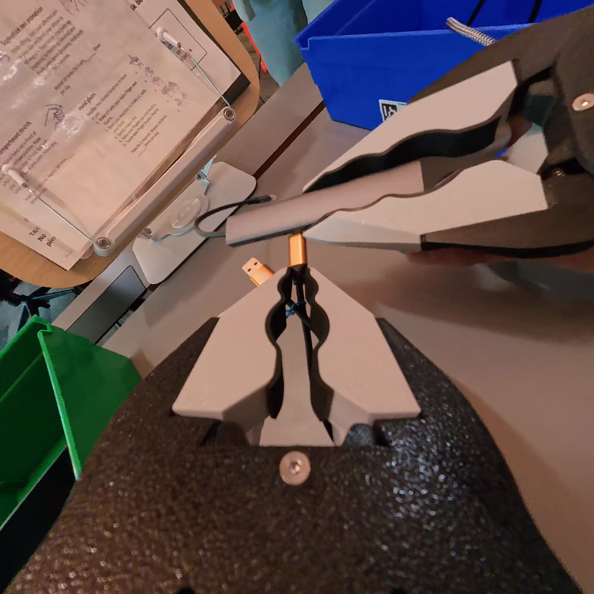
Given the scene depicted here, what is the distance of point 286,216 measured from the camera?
14.9 centimetres

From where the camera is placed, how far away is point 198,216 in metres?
0.393

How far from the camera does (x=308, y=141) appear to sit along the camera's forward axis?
37.5 centimetres

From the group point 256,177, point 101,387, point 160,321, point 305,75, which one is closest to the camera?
point 101,387

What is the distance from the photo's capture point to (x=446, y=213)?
4.03 inches

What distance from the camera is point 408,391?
69 millimetres

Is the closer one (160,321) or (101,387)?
(101,387)

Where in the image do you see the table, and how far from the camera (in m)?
[482,369], 0.163 m

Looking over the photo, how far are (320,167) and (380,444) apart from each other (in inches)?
13.52

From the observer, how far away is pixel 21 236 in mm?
233

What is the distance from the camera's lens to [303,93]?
1.492 feet

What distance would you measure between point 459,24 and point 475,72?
106 mm

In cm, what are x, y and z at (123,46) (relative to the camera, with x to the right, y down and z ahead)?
(-16.7, -24.1, 24.0)

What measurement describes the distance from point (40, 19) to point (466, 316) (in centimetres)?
42.9

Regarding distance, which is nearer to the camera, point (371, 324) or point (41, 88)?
point (371, 324)

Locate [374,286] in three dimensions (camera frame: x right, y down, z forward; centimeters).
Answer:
(6.9, -0.9, 22.2)

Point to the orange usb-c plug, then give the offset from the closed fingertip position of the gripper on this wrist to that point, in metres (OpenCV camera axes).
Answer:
(297, 254), offset (0.000, -0.011, -0.002)

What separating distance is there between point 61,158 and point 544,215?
1.172 ft

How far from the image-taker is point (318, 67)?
1.002 ft
